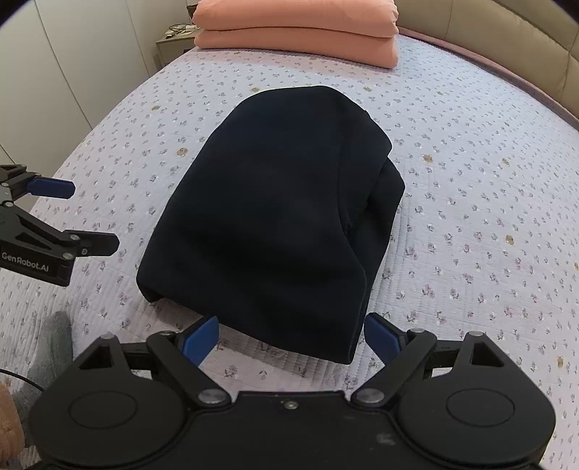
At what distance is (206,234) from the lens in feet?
0.634

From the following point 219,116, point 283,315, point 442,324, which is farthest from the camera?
point 219,116

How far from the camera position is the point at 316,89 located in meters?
0.252

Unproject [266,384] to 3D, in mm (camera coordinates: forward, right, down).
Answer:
(221, -27, 121)

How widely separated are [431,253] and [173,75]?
2.180 feet

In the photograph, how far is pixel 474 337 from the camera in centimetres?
7.8

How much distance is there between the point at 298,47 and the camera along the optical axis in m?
0.538

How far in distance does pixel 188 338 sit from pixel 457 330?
10.68 inches

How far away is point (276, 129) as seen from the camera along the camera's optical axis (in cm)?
22.8

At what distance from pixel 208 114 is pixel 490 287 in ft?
1.663

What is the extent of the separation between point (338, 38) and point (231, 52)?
279 millimetres

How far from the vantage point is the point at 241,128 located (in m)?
0.227

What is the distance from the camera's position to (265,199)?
197 mm

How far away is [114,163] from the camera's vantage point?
358 mm

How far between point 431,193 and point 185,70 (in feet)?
2.015

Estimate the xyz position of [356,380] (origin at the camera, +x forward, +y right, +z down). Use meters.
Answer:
(0.222, 0.056, 0.118)

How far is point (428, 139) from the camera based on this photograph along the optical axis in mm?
392

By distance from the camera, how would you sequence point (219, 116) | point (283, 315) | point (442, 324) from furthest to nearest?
point (219, 116) → point (442, 324) → point (283, 315)

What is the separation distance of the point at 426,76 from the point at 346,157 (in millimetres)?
566

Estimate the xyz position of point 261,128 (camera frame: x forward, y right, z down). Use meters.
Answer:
(0.227, -0.032, -0.113)

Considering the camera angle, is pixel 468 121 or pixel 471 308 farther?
pixel 468 121

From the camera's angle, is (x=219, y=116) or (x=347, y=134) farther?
(x=219, y=116)

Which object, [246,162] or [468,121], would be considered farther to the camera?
[468,121]
